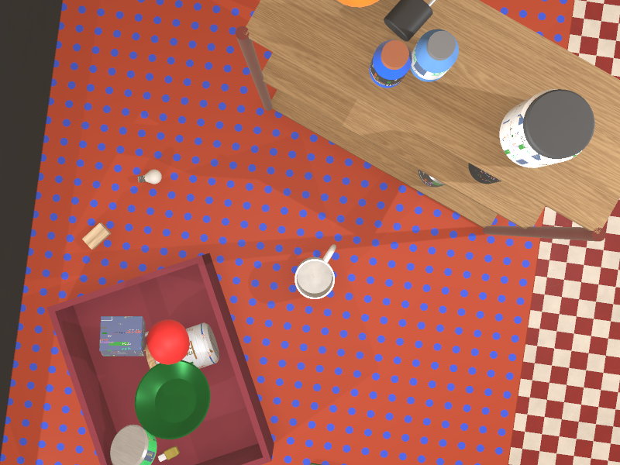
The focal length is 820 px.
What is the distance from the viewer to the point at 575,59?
3.261 ft

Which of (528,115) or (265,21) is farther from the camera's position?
(265,21)

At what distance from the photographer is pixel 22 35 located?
164.0cm

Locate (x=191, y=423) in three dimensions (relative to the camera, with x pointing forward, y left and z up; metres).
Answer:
(1.505, 0.218, -0.350)

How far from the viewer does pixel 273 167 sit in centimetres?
162.3

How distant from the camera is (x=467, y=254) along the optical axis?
1625 mm

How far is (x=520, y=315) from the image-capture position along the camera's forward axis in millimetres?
1627

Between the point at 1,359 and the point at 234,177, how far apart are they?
66.5cm

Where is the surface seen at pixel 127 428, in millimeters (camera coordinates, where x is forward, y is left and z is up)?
(1513, 336, -361)

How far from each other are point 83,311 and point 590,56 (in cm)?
153.3

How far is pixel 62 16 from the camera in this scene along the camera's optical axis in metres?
1.620

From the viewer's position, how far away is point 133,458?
58.22 inches

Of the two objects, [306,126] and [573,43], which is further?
[573,43]

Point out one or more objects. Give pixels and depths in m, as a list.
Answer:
- bulb (150, 177): 1.595 m
- can (133, 446): 1.489 m

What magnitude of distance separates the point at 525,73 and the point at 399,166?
2.058 feet

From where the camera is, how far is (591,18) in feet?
7.471

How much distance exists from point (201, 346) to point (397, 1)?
0.801 meters

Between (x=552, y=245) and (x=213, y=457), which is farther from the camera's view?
(x=552, y=245)
